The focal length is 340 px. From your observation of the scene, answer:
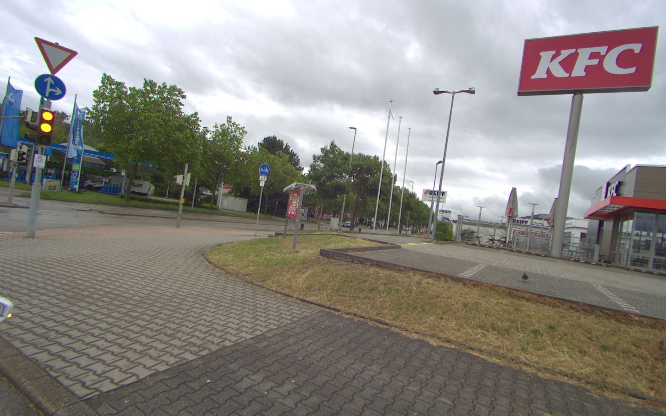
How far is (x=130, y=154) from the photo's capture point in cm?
3247

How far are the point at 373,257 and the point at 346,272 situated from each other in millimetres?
1554

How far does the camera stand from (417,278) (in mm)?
5761

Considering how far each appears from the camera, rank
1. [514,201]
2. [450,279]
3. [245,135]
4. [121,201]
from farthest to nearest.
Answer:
[245,135], [121,201], [514,201], [450,279]

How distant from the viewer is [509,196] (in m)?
24.9

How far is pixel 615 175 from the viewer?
22.6m

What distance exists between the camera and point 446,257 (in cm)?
1019

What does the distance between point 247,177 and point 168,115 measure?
1748 centimetres

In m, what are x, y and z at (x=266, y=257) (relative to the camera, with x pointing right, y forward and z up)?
(-1.59, 7.96, -0.89)

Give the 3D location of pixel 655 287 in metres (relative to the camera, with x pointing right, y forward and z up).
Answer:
(9.13, 9.74, -1.91)

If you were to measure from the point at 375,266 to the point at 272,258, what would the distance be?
2618 millimetres

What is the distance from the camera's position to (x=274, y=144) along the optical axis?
7416 cm

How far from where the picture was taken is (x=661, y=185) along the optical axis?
685 inches

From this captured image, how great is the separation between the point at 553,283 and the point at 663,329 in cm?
318

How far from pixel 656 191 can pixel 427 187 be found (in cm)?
2567

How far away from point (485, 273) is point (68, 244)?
9.68m

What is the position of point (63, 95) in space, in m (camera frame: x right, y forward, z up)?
(-6.69, 8.46, 2.91)

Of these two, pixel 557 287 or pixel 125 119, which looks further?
pixel 125 119

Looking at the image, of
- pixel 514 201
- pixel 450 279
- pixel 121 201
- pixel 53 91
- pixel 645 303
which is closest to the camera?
pixel 450 279

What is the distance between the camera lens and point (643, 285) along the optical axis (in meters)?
9.93

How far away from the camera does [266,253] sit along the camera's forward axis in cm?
814

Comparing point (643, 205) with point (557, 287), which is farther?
point (643, 205)

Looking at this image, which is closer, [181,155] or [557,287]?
[557,287]
